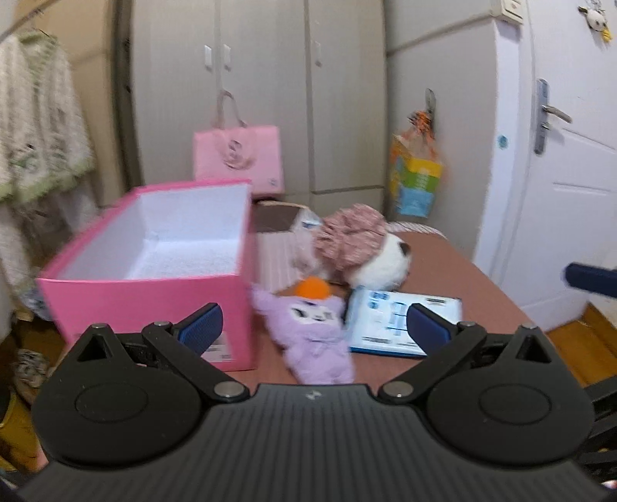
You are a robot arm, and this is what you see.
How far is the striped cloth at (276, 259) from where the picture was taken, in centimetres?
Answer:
approximately 44.5 centimetres
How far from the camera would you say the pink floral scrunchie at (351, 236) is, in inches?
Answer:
approximately 13.3 inches
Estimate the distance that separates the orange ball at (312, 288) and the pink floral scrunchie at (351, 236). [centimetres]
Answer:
approximately 7.7 centimetres
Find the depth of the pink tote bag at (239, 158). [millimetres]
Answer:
approximately 988 millimetres
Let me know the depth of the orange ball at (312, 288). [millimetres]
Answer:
approximately 315 millimetres
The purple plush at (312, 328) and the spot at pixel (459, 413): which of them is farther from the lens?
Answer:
the purple plush at (312, 328)
